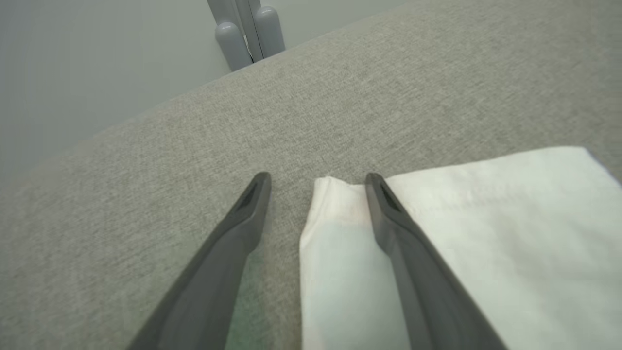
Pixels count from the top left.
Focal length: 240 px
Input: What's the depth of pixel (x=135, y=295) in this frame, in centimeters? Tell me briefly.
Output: About 8.5 centimetres.
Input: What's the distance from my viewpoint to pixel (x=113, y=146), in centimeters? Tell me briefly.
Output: Roughly 12.7 centimetres from the viewpoint.
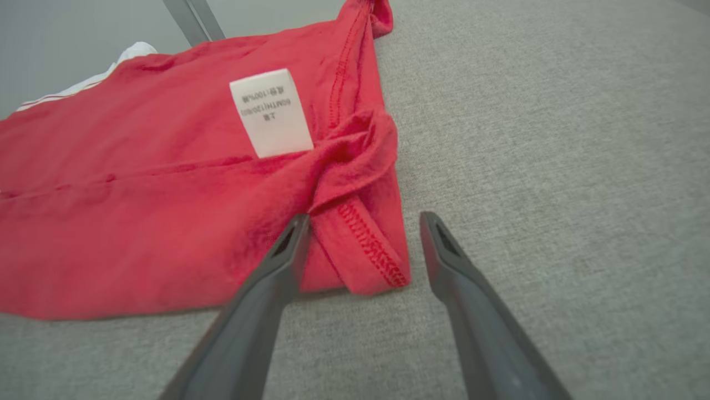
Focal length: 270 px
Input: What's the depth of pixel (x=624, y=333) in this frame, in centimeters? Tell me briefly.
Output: About 8.6 centimetres.
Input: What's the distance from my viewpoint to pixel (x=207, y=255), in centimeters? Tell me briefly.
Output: Roughly 11.0 centimetres from the viewpoint.
